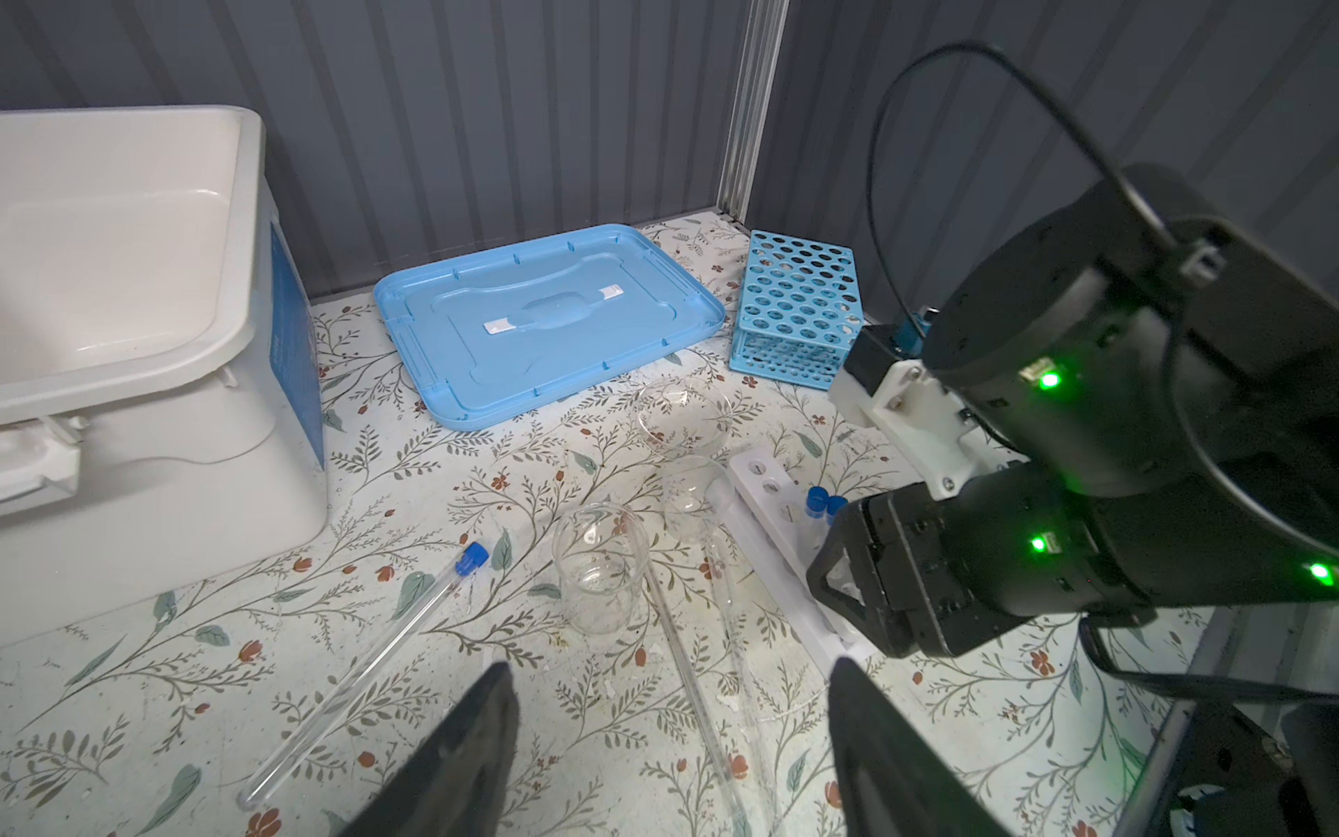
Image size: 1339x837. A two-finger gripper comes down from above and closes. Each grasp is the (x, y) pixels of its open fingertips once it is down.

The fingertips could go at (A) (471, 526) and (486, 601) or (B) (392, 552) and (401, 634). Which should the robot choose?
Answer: A

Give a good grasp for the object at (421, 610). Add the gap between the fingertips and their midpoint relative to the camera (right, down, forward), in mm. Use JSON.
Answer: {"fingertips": [[451, 537], [487, 597]], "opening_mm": 54, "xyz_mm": [-142, 97, 330]}

